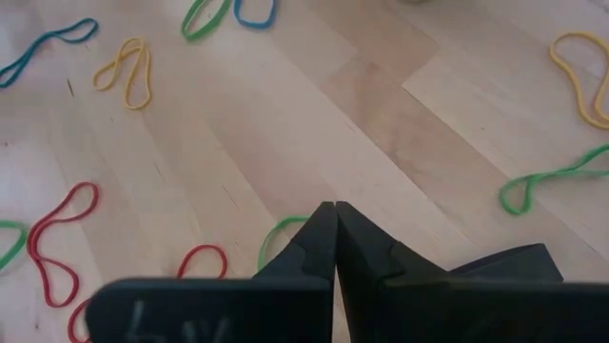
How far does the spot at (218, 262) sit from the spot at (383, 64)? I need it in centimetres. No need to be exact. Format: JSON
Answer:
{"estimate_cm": 20}
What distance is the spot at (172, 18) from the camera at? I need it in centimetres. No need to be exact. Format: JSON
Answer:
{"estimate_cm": 33}
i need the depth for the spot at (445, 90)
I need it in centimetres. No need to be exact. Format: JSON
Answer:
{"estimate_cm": 23}
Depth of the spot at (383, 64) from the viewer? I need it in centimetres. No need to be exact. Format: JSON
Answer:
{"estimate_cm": 25}
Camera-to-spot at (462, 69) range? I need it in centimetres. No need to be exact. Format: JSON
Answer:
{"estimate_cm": 23}
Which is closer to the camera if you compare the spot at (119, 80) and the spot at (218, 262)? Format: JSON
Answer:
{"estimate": "spot at (218, 262)"}
